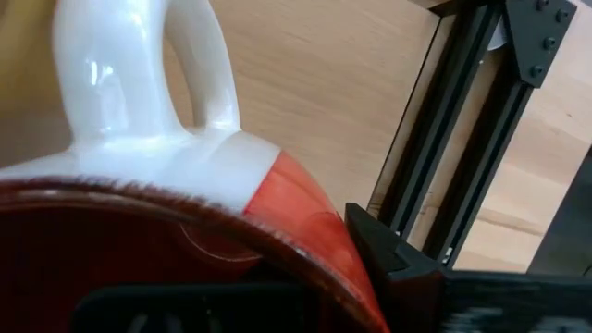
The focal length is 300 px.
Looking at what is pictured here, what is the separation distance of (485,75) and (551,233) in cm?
18.9

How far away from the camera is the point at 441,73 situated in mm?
219

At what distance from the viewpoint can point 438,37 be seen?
0.714ft

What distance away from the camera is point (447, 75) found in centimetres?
21.4

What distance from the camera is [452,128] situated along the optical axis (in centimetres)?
22.0

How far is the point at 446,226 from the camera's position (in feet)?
0.822

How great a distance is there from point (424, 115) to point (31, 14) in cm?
22.9

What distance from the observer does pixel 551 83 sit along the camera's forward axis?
0.252m

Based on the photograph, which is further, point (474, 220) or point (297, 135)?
point (474, 220)

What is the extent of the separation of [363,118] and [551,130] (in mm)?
207

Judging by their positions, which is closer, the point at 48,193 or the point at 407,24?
the point at 48,193

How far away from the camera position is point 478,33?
20.9cm

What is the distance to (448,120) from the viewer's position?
21.8cm

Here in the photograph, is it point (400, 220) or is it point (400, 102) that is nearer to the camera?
point (400, 102)

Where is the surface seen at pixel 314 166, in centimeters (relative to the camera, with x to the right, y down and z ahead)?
(0.8, -0.1, 17.6)

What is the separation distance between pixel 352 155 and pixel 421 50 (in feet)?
0.238

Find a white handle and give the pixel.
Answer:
(139, 75)

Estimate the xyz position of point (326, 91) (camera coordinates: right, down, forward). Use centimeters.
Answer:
(1.4, -4.2, 16.6)
